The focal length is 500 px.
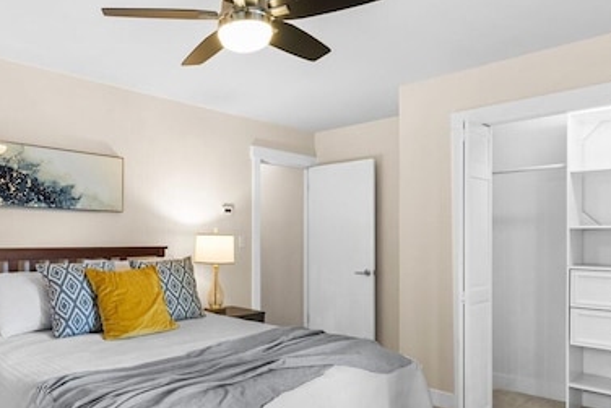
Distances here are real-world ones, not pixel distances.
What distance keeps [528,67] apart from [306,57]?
179 cm

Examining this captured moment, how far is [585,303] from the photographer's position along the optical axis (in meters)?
3.79

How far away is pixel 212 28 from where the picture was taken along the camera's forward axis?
2898 mm

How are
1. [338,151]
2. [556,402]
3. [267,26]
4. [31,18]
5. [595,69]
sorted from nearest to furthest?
[267,26]
[31,18]
[595,69]
[556,402]
[338,151]

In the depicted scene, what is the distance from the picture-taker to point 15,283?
8.85 feet

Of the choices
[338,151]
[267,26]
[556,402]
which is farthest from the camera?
[338,151]

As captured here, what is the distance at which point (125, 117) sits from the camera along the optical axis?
3914mm

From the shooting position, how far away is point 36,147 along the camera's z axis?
3.32 metres

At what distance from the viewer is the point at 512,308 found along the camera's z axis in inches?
174

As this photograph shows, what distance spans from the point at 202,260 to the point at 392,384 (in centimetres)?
216

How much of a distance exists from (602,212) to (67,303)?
3.78 metres

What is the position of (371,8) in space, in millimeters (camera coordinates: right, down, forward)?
(326, -1009, 2794)

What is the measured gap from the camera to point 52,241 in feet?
11.1

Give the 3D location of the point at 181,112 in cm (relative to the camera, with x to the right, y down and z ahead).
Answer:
(-109, -78, 434)

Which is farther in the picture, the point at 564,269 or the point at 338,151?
the point at 338,151

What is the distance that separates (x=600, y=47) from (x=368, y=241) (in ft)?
8.01

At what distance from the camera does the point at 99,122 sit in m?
3.74

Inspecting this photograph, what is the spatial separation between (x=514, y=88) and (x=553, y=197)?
3.59ft

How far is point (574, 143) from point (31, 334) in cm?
384

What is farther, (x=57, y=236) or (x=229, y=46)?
(x=57, y=236)

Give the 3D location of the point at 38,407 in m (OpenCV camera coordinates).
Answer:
(-0.90, 0.69, 1.56)

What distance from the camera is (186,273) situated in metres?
3.38

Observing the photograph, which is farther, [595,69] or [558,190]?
[558,190]
